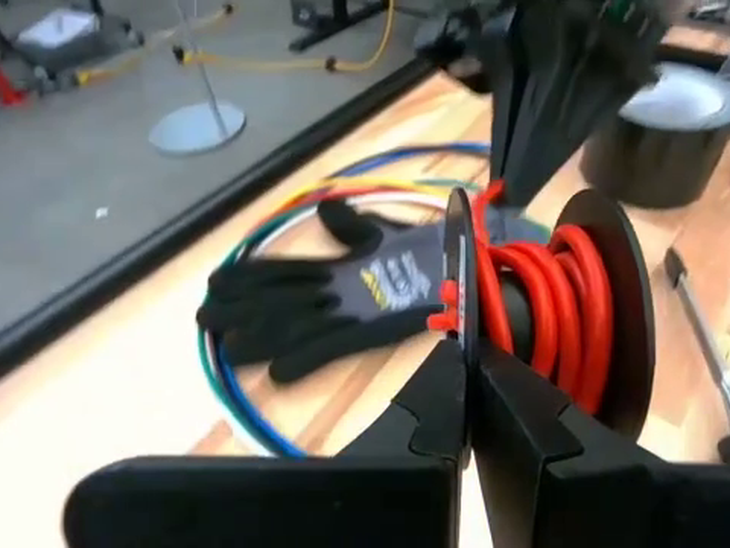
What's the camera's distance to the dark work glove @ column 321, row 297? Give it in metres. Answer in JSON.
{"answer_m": 0.331}
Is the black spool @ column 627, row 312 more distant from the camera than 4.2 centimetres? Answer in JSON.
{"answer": true}
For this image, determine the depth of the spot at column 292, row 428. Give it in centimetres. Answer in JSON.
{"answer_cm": 29.1}
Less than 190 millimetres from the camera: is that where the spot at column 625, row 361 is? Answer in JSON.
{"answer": true}
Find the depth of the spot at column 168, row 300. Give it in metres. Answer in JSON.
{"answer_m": 0.371}
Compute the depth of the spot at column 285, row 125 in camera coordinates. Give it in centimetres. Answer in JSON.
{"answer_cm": 223.1}
